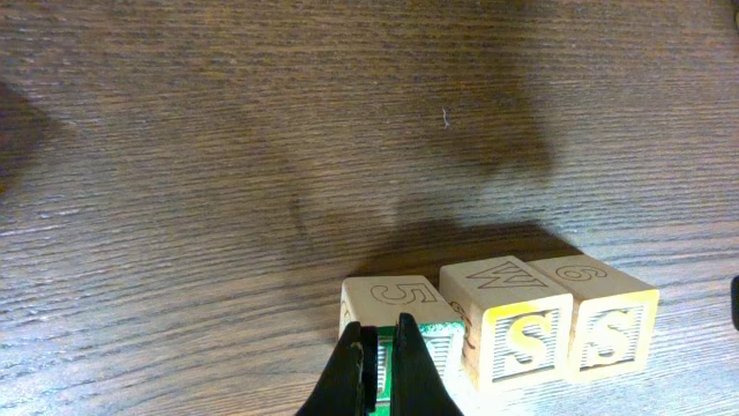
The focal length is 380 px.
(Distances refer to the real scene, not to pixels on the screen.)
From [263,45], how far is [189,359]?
0.329ft

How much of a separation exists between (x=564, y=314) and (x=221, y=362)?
0.360 ft

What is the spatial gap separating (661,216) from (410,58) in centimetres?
12.3

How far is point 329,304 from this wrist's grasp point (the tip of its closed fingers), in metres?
0.034

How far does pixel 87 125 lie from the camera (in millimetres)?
98

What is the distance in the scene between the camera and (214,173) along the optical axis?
109 millimetres

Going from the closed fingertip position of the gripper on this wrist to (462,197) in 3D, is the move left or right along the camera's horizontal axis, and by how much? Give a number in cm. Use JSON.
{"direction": "right", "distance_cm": 3.3}

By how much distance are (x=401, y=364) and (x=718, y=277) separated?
18.0cm

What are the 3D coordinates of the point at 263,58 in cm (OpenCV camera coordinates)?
(-3.0, -4.2, 10.4)

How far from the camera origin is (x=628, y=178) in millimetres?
143

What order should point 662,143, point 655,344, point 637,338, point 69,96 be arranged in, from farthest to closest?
point 655,344 → point 662,143 → point 637,338 → point 69,96

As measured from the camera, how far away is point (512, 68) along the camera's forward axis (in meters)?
0.122

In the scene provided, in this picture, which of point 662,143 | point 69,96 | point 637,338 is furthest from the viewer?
point 662,143

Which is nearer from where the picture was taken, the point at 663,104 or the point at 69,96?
the point at 69,96

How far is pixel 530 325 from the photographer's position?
11.0 centimetres

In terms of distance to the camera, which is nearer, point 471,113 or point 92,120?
point 92,120

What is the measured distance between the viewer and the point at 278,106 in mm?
108

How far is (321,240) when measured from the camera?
0.121 metres

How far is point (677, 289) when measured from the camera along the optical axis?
0.164 m

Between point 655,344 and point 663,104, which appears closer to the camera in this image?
point 663,104

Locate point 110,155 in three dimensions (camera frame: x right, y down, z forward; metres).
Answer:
(-0.071, -0.015, 0.101)

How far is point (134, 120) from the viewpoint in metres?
0.101

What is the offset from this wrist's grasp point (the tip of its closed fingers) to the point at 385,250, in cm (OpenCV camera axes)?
(0.6, -2.0, 3.2)

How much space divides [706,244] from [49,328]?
247 mm

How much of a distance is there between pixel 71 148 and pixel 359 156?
7.9 centimetres

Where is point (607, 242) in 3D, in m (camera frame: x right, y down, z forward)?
(0.095, 0.013, 0.148)

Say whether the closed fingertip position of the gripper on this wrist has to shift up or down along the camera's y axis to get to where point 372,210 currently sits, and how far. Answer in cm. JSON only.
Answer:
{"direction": "up", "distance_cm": 3.3}
